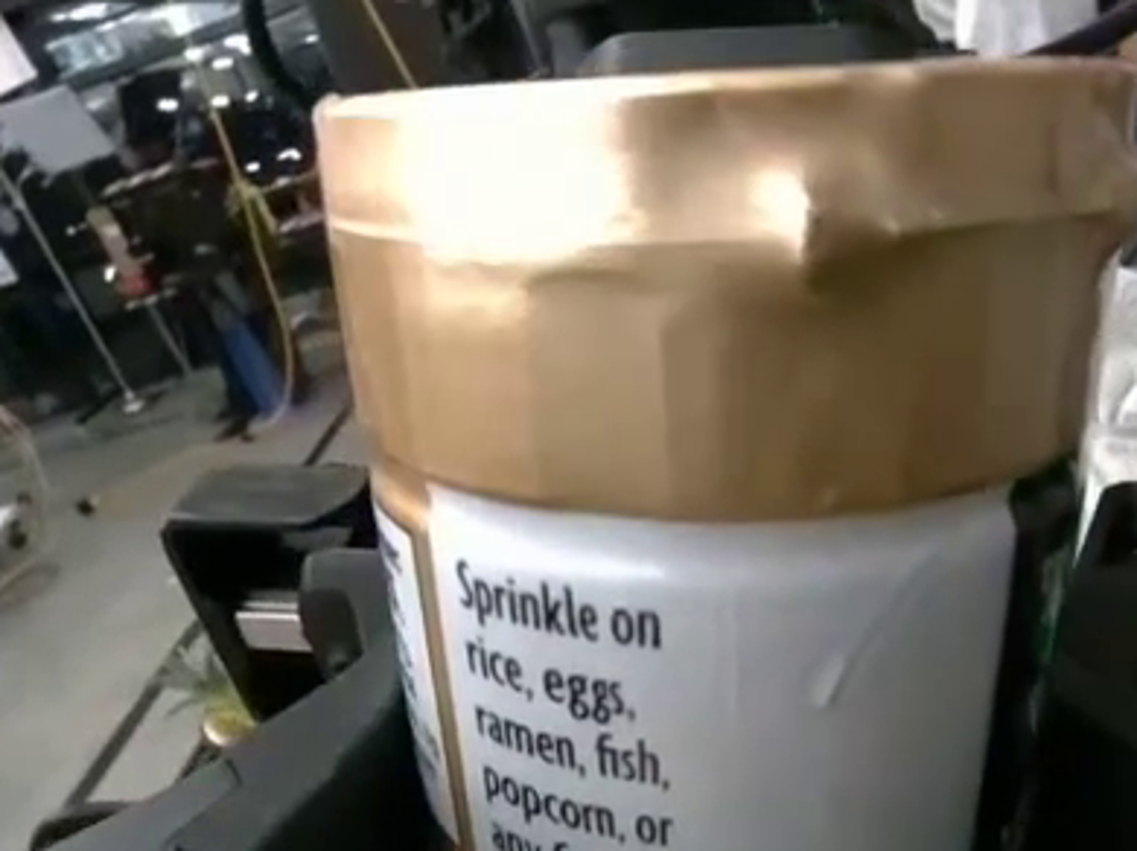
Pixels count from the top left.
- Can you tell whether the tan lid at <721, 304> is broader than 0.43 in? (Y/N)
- Y
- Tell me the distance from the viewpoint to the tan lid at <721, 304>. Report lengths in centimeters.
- 5.5 cm
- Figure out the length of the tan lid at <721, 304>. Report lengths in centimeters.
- 5.2 cm
